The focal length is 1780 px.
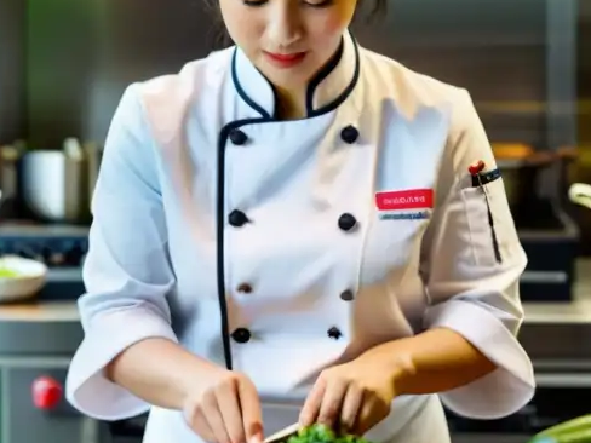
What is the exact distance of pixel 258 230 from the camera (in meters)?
2.54

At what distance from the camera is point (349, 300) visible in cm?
253

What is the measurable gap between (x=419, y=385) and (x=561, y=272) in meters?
1.63

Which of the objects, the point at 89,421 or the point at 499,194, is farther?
the point at 89,421

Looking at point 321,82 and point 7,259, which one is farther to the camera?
point 7,259

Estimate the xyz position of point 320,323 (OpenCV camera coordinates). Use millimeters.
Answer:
(36, 146, 2553)

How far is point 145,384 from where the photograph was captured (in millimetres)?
2392

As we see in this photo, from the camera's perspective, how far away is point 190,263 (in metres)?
2.53

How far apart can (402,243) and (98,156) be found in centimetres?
210

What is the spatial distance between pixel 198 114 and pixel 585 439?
0.77m

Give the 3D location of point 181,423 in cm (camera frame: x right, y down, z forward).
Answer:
(-17, 29, 261)

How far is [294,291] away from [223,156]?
0.22 metres

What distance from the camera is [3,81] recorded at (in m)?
4.48

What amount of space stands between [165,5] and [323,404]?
255cm

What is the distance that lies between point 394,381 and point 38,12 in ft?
8.35

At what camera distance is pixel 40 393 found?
2793 millimetres

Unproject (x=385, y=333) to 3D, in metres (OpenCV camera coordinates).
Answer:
(0.13, 0.16, 2.57)

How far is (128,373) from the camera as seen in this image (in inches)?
95.3

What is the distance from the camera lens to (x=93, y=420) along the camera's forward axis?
151 inches

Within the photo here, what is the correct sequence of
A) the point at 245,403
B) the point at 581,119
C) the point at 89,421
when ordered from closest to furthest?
the point at 245,403
the point at 89,421
the point at 581,119

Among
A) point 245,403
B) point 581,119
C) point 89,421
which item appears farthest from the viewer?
point 581,119

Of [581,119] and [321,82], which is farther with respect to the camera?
[581,119]

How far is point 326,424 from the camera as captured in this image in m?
2.23
